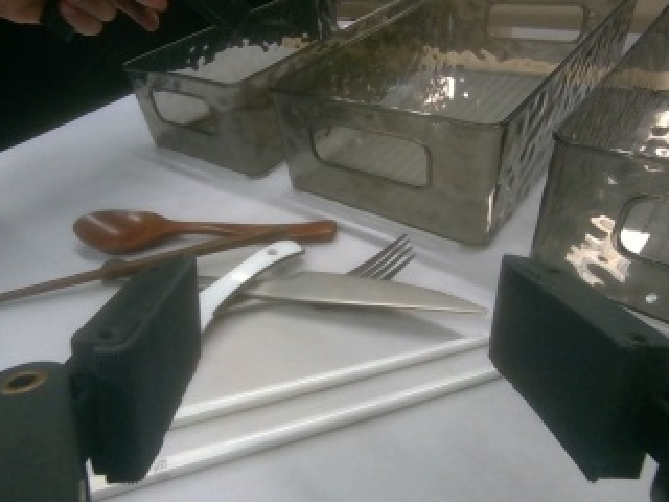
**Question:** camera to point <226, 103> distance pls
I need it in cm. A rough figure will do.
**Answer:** Roughly 32cm

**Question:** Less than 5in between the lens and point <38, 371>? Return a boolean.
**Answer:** True

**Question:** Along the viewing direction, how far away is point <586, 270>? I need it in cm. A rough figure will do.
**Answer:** Roughly 22cm

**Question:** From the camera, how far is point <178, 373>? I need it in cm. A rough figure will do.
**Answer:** Roughly 8cm

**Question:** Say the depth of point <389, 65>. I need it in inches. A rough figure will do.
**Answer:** Roughly 16in

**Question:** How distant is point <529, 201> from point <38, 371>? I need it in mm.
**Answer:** Roughly 287mm

